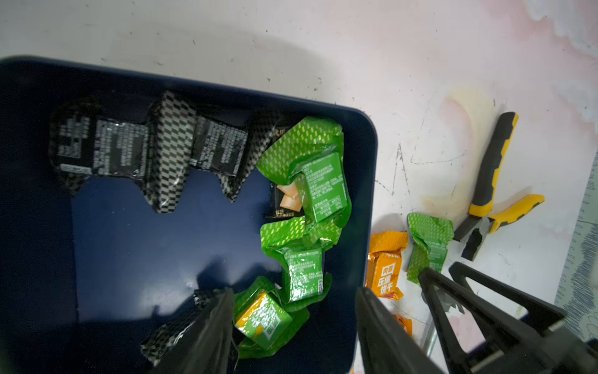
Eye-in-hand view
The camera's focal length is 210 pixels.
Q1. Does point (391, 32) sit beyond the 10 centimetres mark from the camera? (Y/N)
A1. Y

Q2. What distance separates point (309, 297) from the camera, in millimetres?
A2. It's roughly 180 millimetres from the lens.

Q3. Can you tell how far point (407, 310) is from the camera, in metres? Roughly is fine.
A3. About 0.26 metres.

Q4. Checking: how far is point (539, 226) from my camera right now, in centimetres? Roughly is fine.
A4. The camera is 34 centimetres from point (539, 226).

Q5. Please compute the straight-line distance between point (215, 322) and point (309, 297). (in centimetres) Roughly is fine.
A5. About 12 centimetres, straight-line.

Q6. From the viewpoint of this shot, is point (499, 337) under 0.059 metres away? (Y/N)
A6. N

